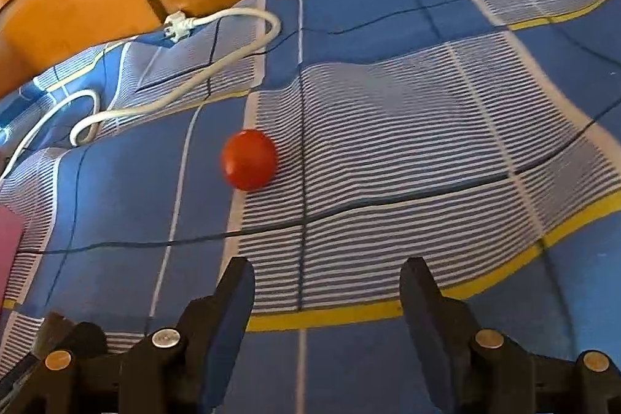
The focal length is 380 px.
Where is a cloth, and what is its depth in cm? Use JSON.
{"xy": [591, 128], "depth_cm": 13.9}
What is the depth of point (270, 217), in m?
0.175
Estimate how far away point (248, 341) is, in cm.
13.5
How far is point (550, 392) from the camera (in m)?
0.059
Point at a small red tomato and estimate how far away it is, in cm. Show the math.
Pixel: (247, 153)
Edge pixels: (248, 129), (248, 190)
Apparent size = 190 - 129 = 61 px
Real size ~ 3.0 cm
Depth = focal length * real size / apparent size = 380 * 3.0 / 61 = 18.7 cm
